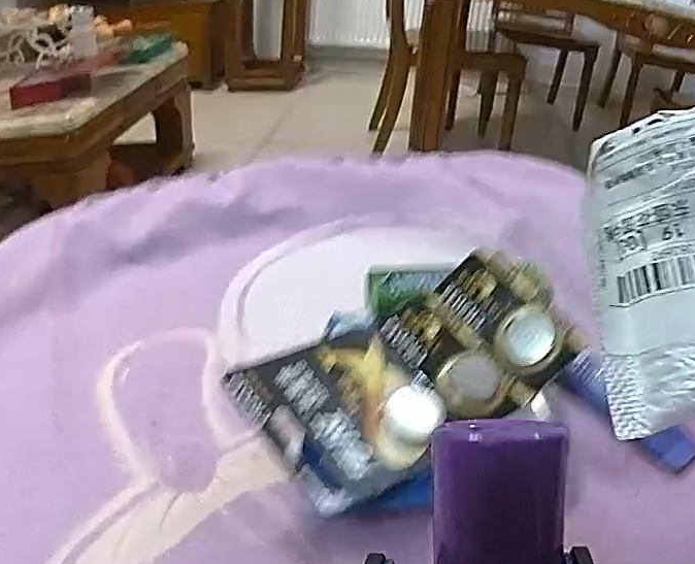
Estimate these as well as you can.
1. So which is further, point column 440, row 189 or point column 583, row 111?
Point column 583, row 111.
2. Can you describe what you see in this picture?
A pile of small, colorful printed packets and a whitish barcoded package are on or above a light purple cloth with a cartoon design, with a purple gripper part in front and wooden furniture on a pale floor behind.
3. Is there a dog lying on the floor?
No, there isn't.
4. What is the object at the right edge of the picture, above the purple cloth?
It is a whitish plastic package with printed text and a barcode on it.
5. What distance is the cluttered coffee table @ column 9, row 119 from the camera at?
1533 mm.
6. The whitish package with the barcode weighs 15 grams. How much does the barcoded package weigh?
15 grams.
